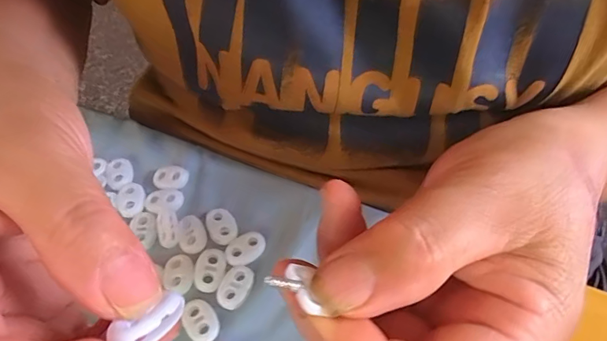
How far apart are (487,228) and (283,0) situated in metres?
0.125

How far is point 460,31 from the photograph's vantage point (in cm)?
18.2

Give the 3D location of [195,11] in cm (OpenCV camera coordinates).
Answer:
(-5.0, -7.4, 19.9)

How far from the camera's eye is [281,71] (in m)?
0.201

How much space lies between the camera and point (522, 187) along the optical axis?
0.125m

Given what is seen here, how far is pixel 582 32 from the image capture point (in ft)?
0.617

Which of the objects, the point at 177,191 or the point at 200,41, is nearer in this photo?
the point at 200,41

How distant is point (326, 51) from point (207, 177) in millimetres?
108

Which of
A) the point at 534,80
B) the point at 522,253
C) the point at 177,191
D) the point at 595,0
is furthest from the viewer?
the point at 177,191

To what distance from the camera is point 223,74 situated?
21.1cm

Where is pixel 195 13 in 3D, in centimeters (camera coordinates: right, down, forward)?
(-5.0, -7.3, 19.9)

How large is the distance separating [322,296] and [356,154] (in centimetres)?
13.2

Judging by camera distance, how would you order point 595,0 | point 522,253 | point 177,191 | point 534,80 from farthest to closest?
point 177,191, point 534,80, point 595,0, point 522,253

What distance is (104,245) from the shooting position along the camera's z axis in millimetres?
114

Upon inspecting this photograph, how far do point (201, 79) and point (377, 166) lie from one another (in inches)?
4.13

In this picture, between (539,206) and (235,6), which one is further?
(235,6)

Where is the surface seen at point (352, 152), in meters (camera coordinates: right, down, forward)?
(0.027, -0.010, 0.233)

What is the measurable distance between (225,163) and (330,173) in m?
0.069

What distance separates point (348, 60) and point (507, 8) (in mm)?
71

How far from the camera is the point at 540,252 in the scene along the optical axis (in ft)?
0.396

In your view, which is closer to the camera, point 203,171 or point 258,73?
point 258,73

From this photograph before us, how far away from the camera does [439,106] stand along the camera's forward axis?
0.673ft

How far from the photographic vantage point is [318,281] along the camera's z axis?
11.4 cm
